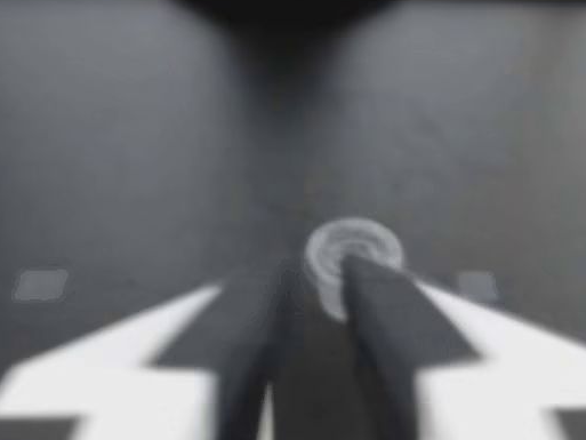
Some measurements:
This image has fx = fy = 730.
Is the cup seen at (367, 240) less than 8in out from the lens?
no

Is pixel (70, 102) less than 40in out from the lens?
yes

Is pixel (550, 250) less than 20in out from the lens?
yes

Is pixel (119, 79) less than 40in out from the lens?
yes

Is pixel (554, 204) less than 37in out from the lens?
yes

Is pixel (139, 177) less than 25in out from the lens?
yes

